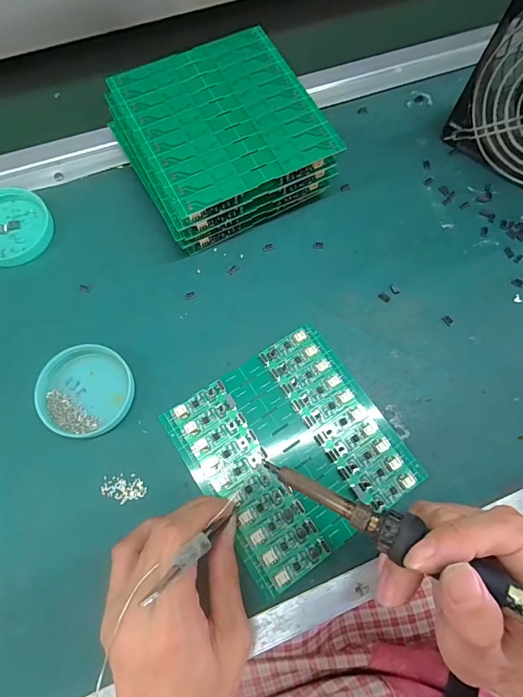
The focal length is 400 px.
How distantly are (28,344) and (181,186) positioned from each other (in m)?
0.163

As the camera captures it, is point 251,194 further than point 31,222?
No

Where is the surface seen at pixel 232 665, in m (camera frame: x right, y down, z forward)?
(-0.015, 0.161, 0.201)

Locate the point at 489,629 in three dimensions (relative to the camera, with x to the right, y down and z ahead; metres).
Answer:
(0.090, 0.111, 0.157)

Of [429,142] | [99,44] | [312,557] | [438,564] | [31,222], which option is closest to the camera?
[438,564]

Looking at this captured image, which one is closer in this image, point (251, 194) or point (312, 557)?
point (312, 557)

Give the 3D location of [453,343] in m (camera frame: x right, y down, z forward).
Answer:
(0.150, -0.004, 0.309)

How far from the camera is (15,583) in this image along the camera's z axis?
0.247 metres

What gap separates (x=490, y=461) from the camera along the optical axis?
11.13 inches

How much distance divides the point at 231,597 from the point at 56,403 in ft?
0.570

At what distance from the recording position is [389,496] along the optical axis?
0.887ft

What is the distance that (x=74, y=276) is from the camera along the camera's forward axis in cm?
31.8

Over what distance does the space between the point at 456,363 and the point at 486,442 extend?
0.199ft

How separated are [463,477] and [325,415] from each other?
0.106 m

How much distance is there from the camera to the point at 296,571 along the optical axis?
0.833 ft

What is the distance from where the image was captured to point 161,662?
7.04 inches

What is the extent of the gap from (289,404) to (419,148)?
0.904ft

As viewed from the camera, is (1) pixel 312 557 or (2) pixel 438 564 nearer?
(2) pixel 438 564

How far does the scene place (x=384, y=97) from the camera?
39.1cm

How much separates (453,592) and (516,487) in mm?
155

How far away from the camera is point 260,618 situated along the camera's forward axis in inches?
15.54

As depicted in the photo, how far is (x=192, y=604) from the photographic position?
0.623 feet

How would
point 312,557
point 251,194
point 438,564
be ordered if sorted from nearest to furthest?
1. point 438,564
2. point 312,557
3. point 251,194
